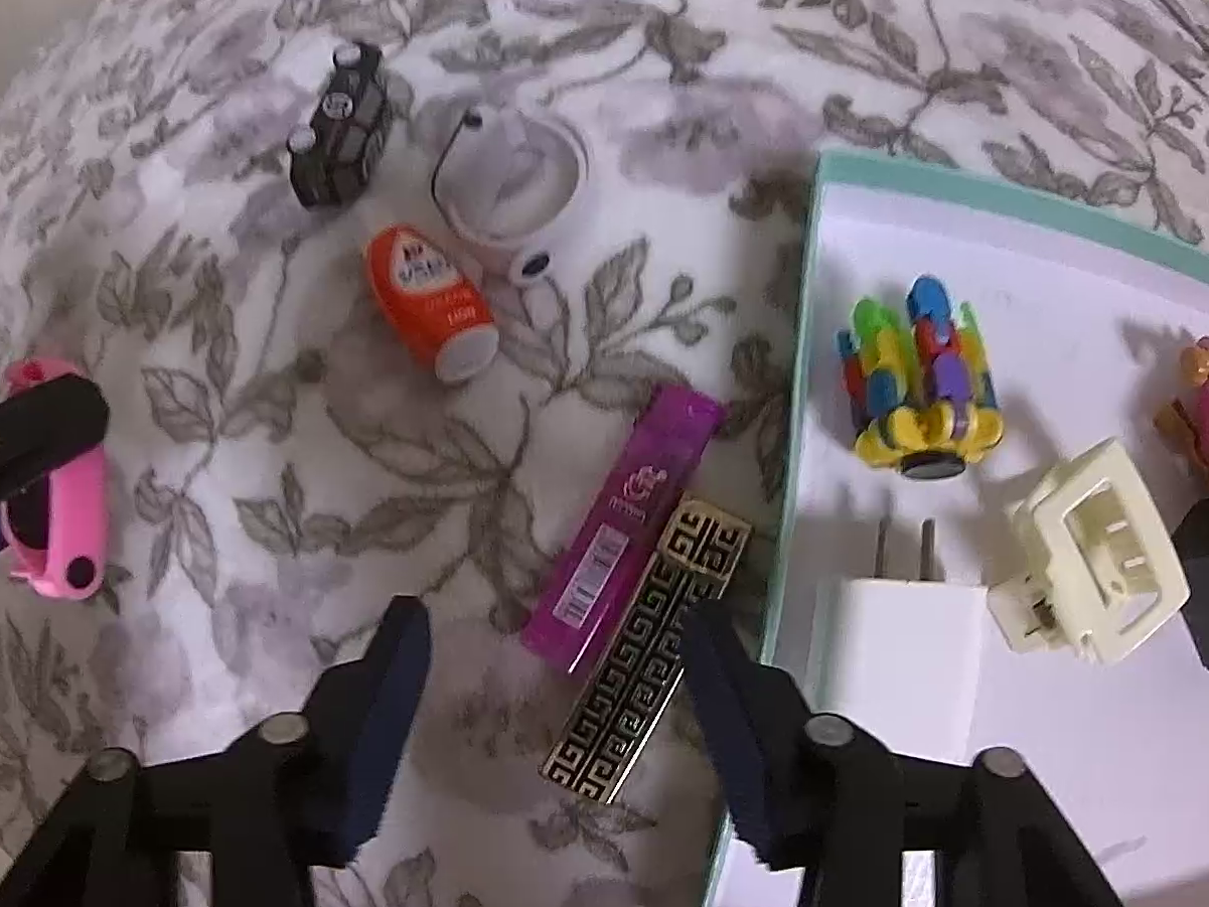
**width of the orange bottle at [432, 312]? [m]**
Approximately 0.026 m.

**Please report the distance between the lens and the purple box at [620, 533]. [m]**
I'd estimate 0.154 m.

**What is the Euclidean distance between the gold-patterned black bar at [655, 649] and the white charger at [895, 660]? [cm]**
Roughly 5.7 cm in a straight line.

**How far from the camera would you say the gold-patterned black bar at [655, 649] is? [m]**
About 0.141 m from the camera.

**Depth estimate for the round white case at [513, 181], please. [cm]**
Estimated at 19.8 cm.

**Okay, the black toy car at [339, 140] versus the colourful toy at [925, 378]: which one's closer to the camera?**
That's the colourful toy.

